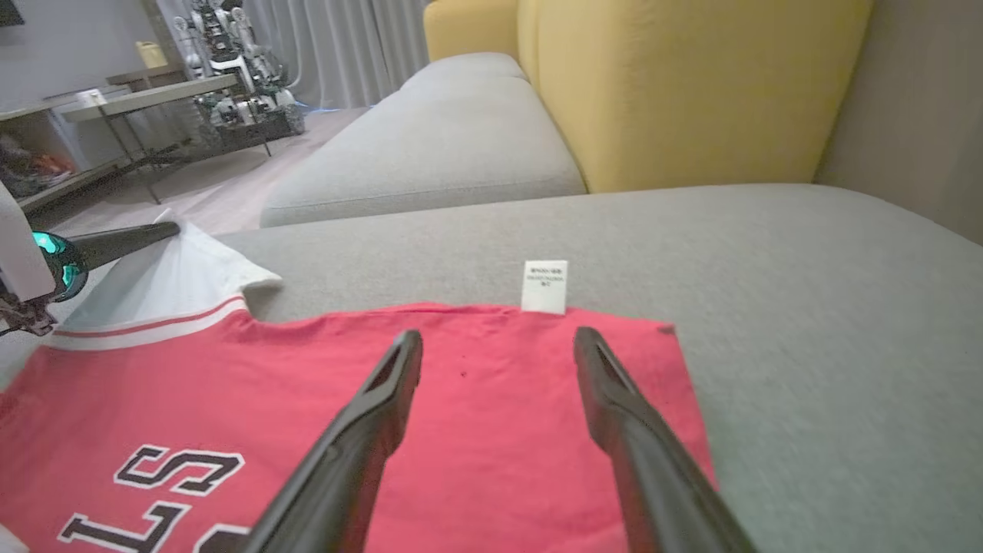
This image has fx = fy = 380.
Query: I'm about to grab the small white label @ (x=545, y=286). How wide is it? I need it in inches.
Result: 1.0 inches wide.
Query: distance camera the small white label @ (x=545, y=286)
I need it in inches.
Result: Around 8.9 inches.
